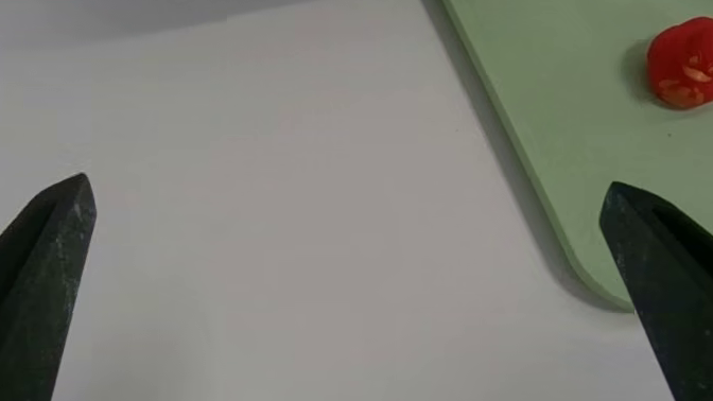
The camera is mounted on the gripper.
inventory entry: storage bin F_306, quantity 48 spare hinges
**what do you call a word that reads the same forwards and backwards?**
it's called a palindrome.

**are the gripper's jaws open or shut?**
wide open

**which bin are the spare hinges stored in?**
bin F_306

**Roughly how far is point 665,331 from the spot at 691,62 in the actual scene?**
About 295 millimeters.

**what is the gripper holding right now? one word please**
nothing

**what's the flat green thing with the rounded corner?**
looks like a board or tray

